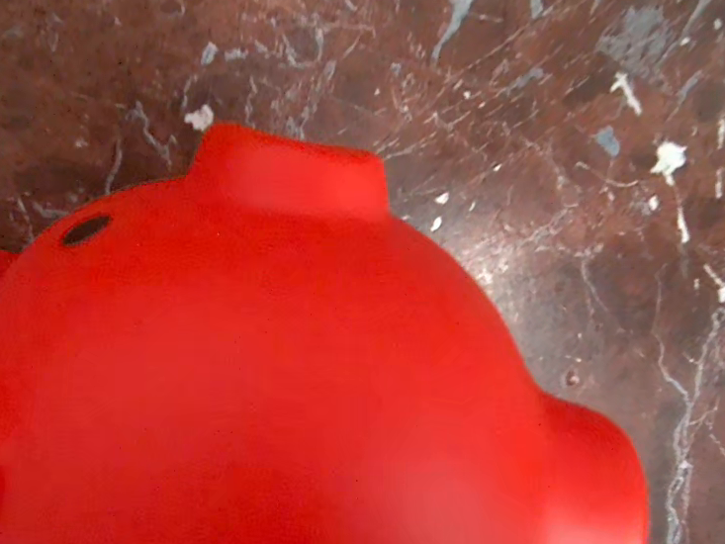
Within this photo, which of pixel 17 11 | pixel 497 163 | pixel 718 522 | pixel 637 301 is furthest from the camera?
pixel 718 522

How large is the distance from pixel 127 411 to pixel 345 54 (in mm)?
110

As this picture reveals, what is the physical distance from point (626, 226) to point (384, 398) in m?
0.144

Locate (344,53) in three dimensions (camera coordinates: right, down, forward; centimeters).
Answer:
(-0.6, -4.6, 16.1)

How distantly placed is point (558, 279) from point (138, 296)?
0.478 ft

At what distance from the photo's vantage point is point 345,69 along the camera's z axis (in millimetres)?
162

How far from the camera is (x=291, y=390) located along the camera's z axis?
0.075m

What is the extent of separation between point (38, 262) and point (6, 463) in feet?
0.087

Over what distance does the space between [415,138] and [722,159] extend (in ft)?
0.302

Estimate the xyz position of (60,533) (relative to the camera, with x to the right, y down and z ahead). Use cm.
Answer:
(-3.6, 2.9, 7.1)

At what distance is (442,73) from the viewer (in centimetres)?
17.2

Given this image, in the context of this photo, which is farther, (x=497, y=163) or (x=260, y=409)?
(x=497, y=163)

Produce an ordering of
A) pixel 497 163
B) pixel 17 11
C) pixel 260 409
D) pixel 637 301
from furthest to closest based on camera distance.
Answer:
pixel 637 301
pixel 497 163
pixel 17 11
pixel 260 409

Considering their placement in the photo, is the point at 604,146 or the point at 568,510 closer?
the point at 568,510

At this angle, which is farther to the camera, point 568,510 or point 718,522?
point 718,522

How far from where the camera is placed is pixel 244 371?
0.074 m

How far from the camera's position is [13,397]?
3.00 inches

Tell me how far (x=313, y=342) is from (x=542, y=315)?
13.4 centimetres

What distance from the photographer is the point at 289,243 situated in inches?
3.33

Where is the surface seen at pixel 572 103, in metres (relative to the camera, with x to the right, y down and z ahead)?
(0.050, -0.038, 0.187)

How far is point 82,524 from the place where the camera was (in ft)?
0.232

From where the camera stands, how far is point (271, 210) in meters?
0.090

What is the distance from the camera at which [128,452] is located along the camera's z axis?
2.81 inches
